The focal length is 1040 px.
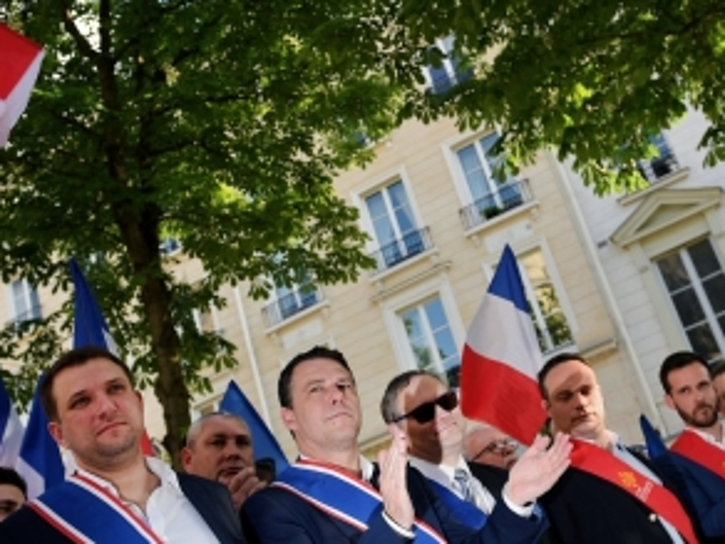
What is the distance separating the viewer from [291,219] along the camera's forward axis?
12.7 meters

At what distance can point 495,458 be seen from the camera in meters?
5.88

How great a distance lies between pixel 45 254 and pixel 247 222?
2.26 metres

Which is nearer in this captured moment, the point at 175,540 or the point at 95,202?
the point at 175,540

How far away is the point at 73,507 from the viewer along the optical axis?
341 cm

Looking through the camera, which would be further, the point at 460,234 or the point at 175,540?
the point at 460,234

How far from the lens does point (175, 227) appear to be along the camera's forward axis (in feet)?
40.7

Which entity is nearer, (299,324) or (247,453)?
(247,453)

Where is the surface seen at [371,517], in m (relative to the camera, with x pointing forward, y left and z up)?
(3.56, -0.03, -0.85)

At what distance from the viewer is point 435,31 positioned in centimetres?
850

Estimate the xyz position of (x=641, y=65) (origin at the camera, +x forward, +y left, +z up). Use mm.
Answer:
(8988, -2431, 1794)

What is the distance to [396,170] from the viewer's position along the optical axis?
25.1 m

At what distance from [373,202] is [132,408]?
22.0 m

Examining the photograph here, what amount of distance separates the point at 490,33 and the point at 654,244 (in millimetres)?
12265

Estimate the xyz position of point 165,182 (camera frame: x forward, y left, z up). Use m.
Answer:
(10.73, 1.96, 0.88)

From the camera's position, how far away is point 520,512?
11.9ft

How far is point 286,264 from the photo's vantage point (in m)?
13.2

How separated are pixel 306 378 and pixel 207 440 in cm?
210

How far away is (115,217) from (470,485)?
732 centimetres

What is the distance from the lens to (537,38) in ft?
30.1

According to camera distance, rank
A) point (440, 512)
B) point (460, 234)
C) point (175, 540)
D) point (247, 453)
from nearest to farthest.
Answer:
point (175, 540) → point (440, 512) → point (247, 453) → point (460, 234)

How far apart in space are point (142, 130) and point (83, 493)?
8435mm

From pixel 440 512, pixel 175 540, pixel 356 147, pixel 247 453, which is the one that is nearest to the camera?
pixel 175 540
